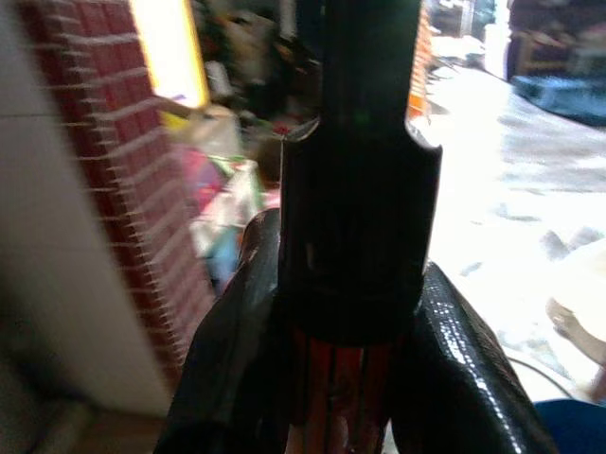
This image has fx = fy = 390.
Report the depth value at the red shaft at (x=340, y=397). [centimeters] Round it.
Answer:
Roughly 7 cm.
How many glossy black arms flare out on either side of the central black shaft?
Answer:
Two
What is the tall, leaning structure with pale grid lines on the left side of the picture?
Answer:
A red tiled pillar
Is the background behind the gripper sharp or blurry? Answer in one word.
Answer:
Blurry
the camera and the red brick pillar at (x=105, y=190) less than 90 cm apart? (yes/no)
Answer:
Yes.
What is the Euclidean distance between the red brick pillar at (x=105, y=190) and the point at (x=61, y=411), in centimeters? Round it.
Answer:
Roughly 62 cm.
